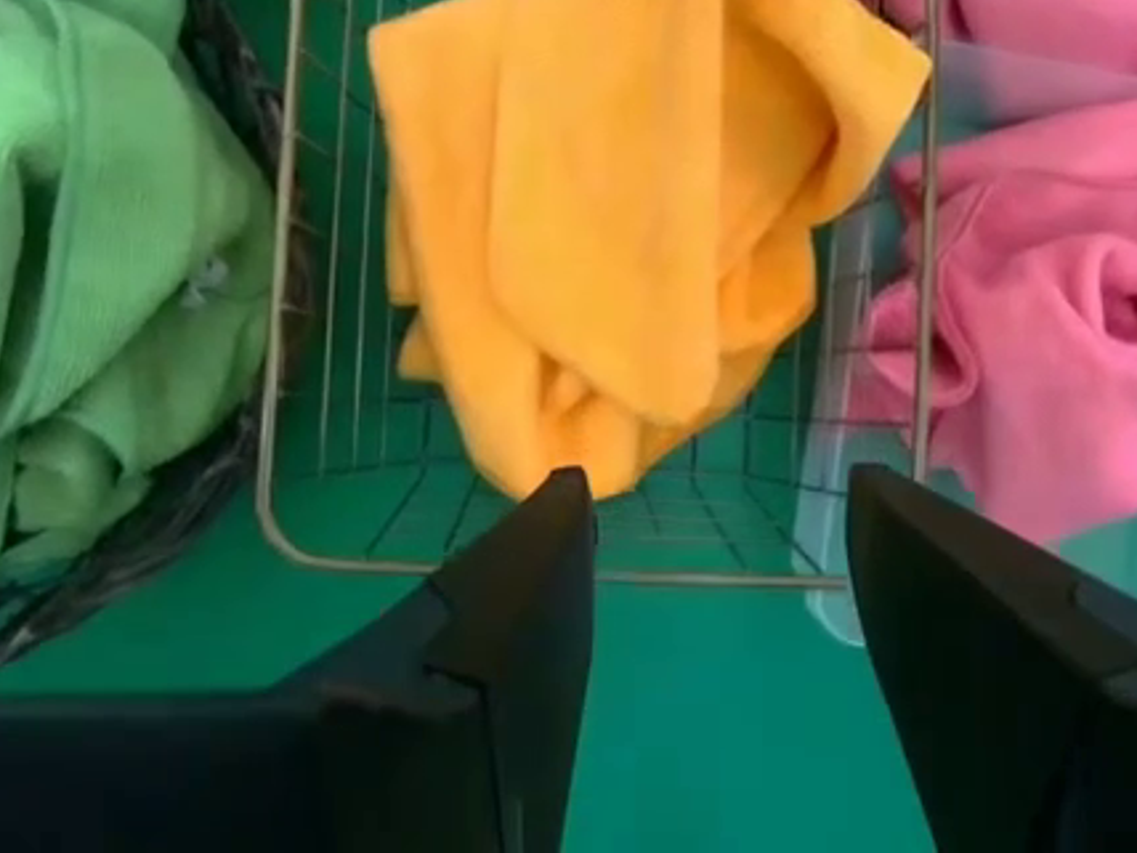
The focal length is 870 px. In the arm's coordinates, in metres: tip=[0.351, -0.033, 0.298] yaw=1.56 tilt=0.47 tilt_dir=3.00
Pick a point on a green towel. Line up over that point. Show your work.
Green towel: pixel (17, 370)
Going straight down, the gripper lands at: (617, 482)
Offset right in the picture ≈ -0.192 m
Offset up in the picture ≈ 0.035 m
Picture right, in the arm's axes = (cos(yaw), sin(yaw)) = (cos(1.56), sin(1.56)) = (0.011, 1.000)
Picture up, in the arm's axes = (-sin(yaw), cos(yaw)) = (-1.000, 0.011)
Move = offset right * picture right + offset up * picture up = -0.192 * (0.011, 1.000) + 0.035 * (-1.000, 0.011) = (-0.037, -0.192) m
Target = tip + move = (0.351, -0.033) + (-0.037, -0.192) = (0.314, -0.225) m
Distance to move = sqrt((-0.037)^2 + (-0.192)^2) = 0.196 m
Lined up before moving (within 0.02 m)? 0.196 >= 0.02, so no
